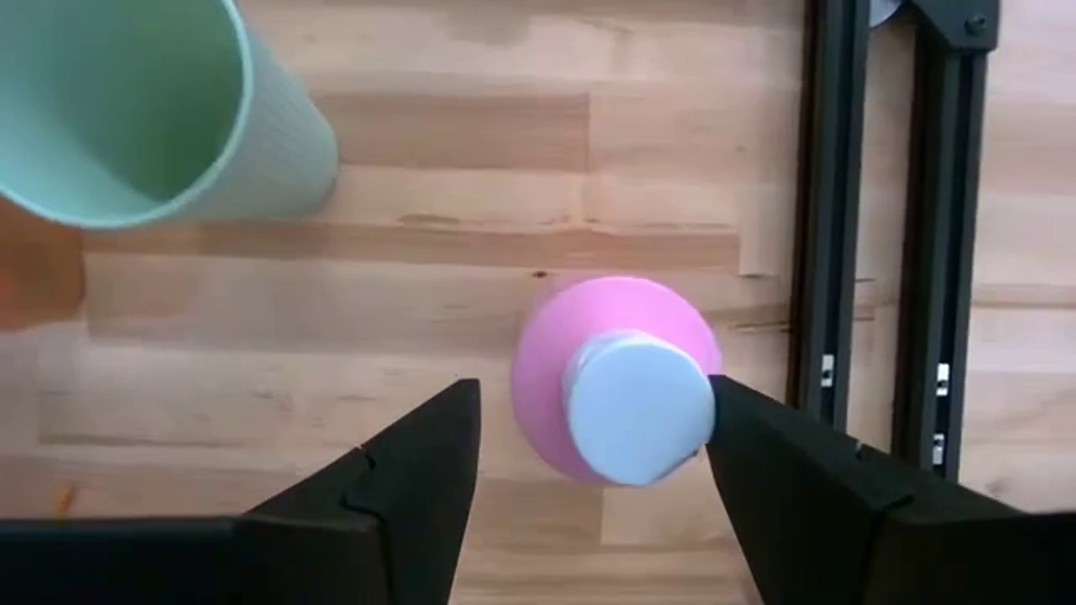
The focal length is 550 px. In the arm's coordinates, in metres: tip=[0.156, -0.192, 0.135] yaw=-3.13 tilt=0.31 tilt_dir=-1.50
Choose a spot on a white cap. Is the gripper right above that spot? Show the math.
White cap: pixel (641, 412)
Going straight down, the gripper lands at: (602, 394)
Gap right in the image: about 0.005 m
Gap up in the image: about 0.000 m
Image right, in the arm's axes = (cos(yaw), sin(yaw)) = (cos(-3.13), sin(-3.13)) = (-1.000, -0.012)
Image up, in the arm's axes = (-sin(yaw), cos(yaw)) = (0.012, -1.000)
Move = gap right * image right + gap up * image up = 0.005 * (-1.000, -0.012) + 0.000 * (0.012, -1.000) = (-0.005, 0.000) m
Target = tip + move = (0.156, -0.192) + (-0.005, 0.000) = (0.151, -0.192) m
Distance to move = sqrt((-0.005)^2 + 0.000^2) = 0.005 m
Lined up (within 0.02 m)? 0.005 < 0.02, so yes
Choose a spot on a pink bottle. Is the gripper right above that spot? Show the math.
Pink bottle: pixel (617, 355)
Going straight down, the gripper lands at: (602, 394)
Gap right in the image: about 0.001 m
Gap up in the image: about 0.010 m
Image right, in the arm's axes = (cos(yaw), sin(yaw)) = (cos(-3.13), sin(-3.13)) = (-1.000, -0.012)
Image up, in the arm's axes = (-sin(yaw), cos(yaw)) = (0.012, -1.000)
Move = gap right * image right + gap up * image up = 0.001 * (-1.000, -0.012) + 0.010 * (0.012, -1.000) = (-0.001, -0.010) m
Target = tip + move = (0.156, -0.192) + (-0.001, -0.010) = (0.155, -0.202) m
Distance to move = sqrt((-0.001)^2 + (-0.010)^2) = 0.010 m
Lined up (within 0.02 m)? 0.010 < 0.02, so yes
